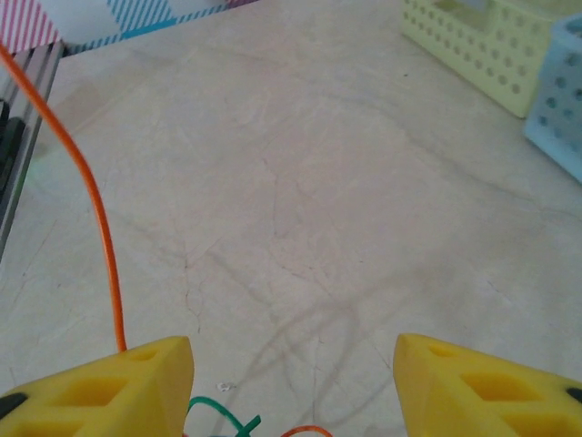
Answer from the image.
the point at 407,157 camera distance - 11 inches.
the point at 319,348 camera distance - 8 inches.
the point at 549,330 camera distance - 8 inches.
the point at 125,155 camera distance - 14 inches.
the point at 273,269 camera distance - 10 inches.
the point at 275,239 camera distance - 10 inches.
